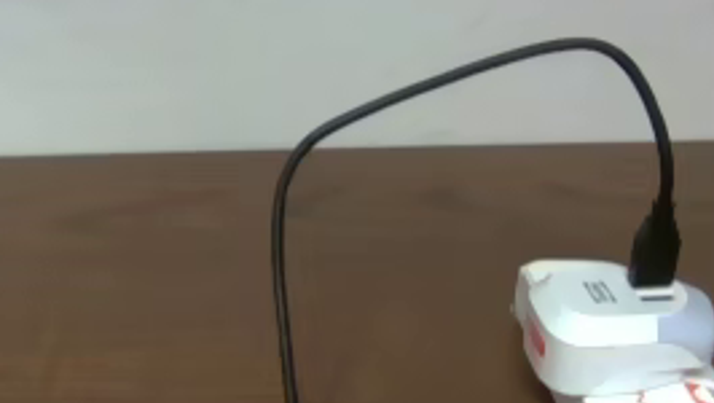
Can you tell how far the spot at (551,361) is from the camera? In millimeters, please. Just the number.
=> 337
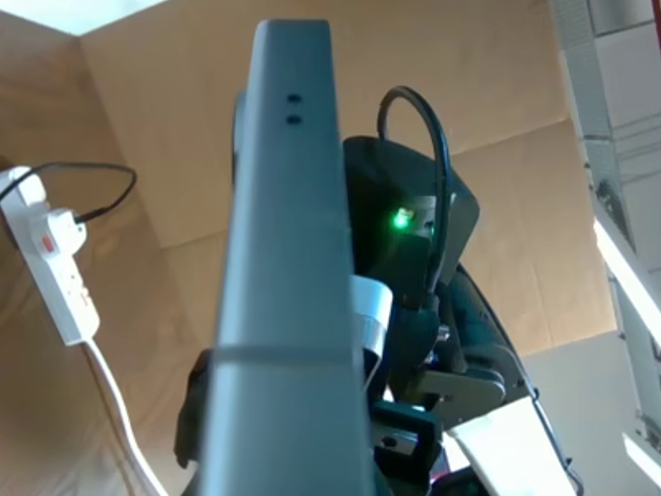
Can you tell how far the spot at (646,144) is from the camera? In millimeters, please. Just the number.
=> 3308
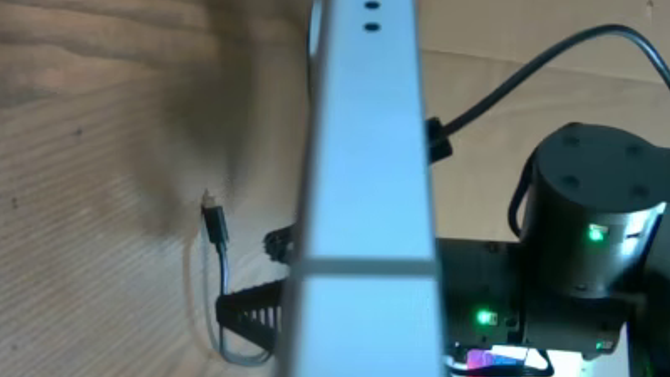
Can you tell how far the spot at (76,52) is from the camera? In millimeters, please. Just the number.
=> 217
